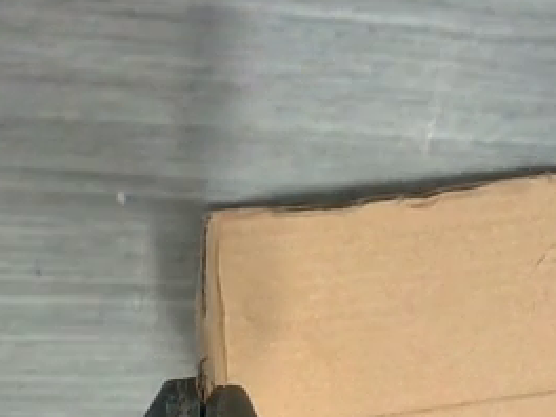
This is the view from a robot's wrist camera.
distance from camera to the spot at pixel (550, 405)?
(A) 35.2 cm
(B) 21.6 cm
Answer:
(B) 21.6 cm
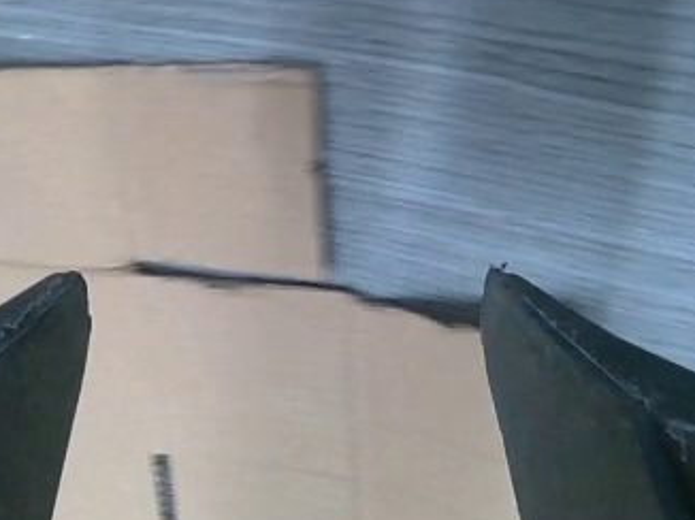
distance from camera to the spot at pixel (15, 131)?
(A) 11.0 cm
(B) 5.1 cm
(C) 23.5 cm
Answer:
(C) 23.5 cm
